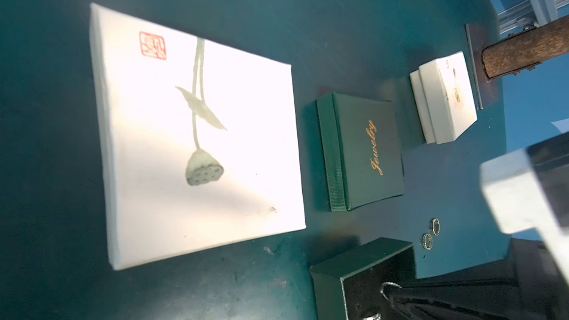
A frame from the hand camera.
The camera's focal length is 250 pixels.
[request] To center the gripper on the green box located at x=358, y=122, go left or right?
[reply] Right.
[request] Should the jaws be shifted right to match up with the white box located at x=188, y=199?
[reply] No.
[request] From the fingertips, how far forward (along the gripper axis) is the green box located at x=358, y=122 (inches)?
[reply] Approximately 5.3 inches.
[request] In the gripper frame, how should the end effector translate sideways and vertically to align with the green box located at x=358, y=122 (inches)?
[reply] 1.6 inches right, 1.3 inches up.
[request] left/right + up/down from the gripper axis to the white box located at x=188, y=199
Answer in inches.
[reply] 1.9 inches left, 1.3 inches up.
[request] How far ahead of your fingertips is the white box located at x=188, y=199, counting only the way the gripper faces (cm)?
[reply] Approximately 2.6 centimetres.
